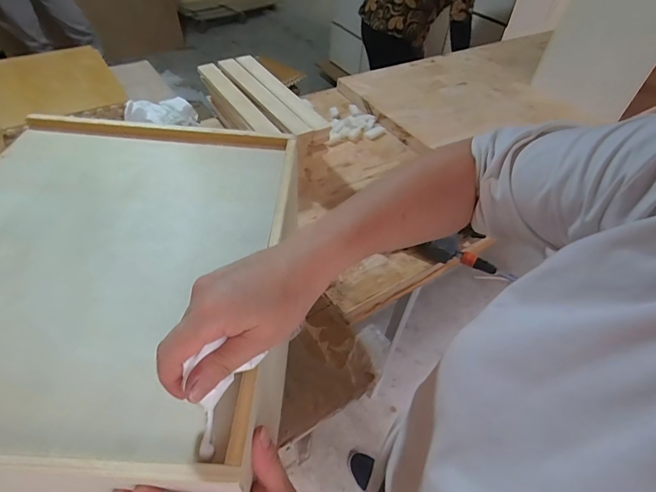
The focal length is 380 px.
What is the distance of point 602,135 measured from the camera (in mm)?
257

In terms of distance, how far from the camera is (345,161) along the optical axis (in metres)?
0.918

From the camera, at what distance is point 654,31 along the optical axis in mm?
1032

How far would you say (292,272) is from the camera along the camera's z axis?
0.265m

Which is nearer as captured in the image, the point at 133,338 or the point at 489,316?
the point at 489,316

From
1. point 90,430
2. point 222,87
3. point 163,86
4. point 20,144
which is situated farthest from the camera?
point 163,86

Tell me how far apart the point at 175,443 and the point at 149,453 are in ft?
0.054

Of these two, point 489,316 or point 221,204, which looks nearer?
point 489,316

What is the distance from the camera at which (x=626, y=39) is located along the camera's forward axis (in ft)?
3.474

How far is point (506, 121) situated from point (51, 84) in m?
1.150

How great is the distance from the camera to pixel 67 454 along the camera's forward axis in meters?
0.244

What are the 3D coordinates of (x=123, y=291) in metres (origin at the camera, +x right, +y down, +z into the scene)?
(-0.184, 0.041, 0.348)

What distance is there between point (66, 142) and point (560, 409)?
561 mm

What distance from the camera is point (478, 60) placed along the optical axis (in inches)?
50.17

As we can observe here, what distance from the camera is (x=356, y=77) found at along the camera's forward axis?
112.5 cm

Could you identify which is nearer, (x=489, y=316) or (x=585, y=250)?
(x=585, y=250)

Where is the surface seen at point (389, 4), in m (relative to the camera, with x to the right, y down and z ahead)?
(0.255, -0.997, 1.581)

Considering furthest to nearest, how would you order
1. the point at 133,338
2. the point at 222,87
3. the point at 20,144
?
the point at 222,87 → the point at 20,144 → the point at 133,338

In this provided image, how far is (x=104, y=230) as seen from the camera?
0.394m

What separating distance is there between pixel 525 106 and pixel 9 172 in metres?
1.166

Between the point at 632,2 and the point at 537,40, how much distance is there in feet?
1.536

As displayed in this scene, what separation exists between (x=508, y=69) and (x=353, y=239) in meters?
1.305

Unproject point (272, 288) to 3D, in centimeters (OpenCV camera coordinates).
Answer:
(-3.7, 2.8, 25.4)
